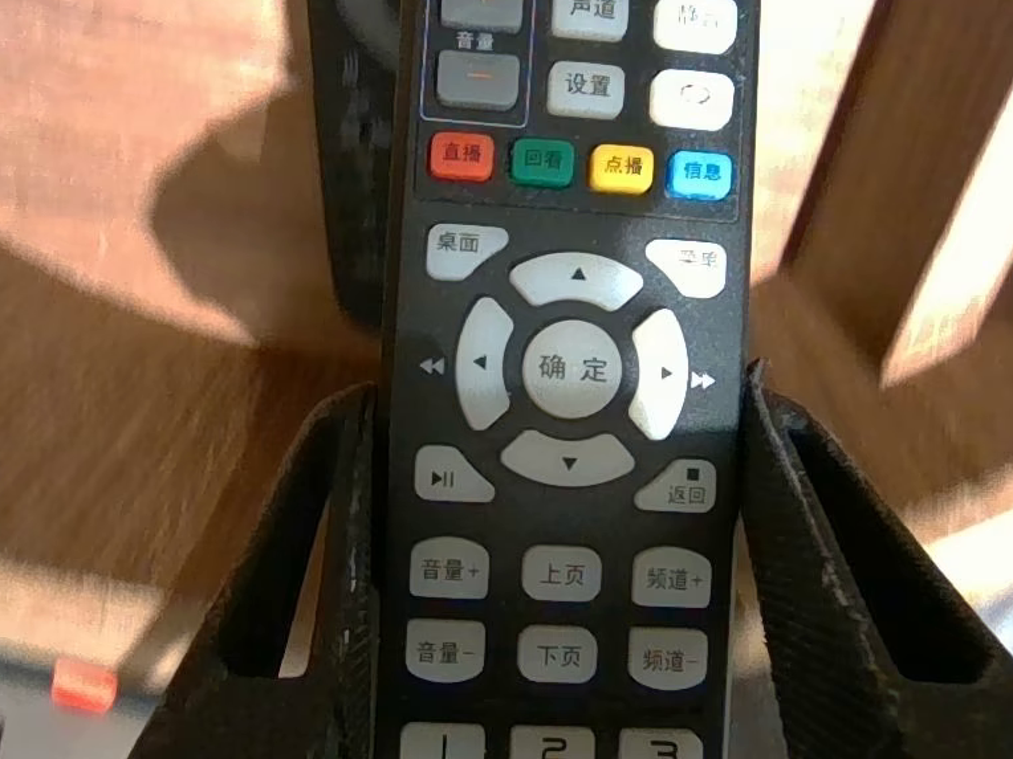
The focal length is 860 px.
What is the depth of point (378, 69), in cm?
17.8
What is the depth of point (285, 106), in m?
0.205
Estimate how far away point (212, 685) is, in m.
0.064
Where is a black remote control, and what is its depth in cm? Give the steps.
Position in the image: (578, 60)
Opposite edges: (384, 407), (735, 423)
Size in pixels = √((735 − 384)² + (423 − 407)²) = 351 px
Real size ≈ 3.8 cm
Depth = focal length × real size ÷ size in pixels = 860 × 3.8 ÷ 351 = 9.3 cm
